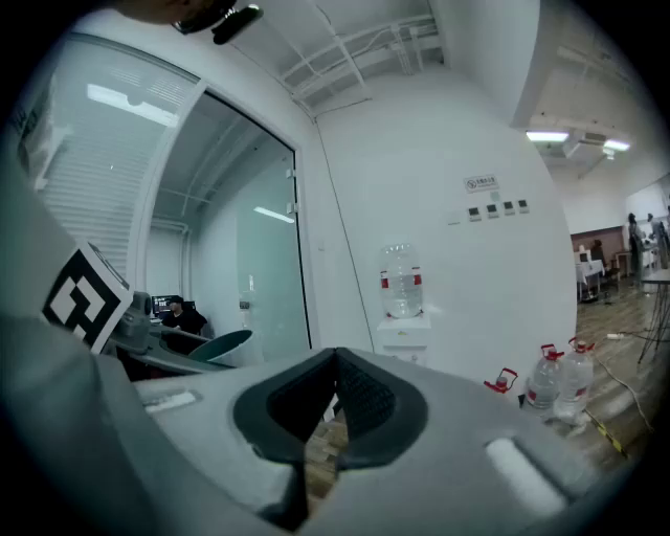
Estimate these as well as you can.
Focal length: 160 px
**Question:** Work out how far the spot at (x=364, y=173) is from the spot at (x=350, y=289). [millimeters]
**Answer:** 1022 millimeters

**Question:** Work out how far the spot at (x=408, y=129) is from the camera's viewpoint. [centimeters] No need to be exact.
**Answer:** 107 centimeters

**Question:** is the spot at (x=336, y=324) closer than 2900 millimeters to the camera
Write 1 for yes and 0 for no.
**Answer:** 1

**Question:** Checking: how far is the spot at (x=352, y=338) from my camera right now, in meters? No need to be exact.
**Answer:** 1.26 meters

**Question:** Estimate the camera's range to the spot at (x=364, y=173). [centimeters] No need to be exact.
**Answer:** 126 centimeters

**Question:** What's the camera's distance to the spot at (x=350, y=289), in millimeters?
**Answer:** 1293 millimeters

